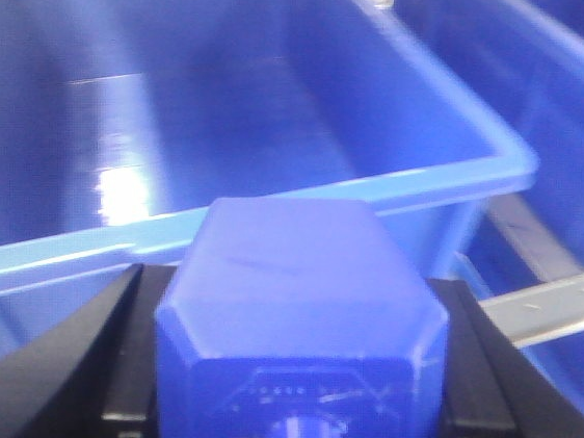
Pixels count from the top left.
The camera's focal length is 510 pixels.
How far does the camera sit from the spot at pixel <380, 146>? It's roughly 46.6 centimeters from the lens.
What is the distance between the camera and the spot at pixel <82, 62>? Approximately 64.1 centimeters.
Which of the spot at pixel <133, 67> and the spot at pixel <283, 308> is the camera farther from? Probably the spot at pixel <133, 67>.
Give the depth of the spot at pixel <426, 383> relative to the camera. About 7.2 centimeters from the camera.
What's the depth to the spot at pixel <214, 423>? 7.1 centimeters from the camera.
What's the straight distance from the spot at pixel <426, 383> over to the spot at pixel <533, 269>? I get 41.7 centimeters.
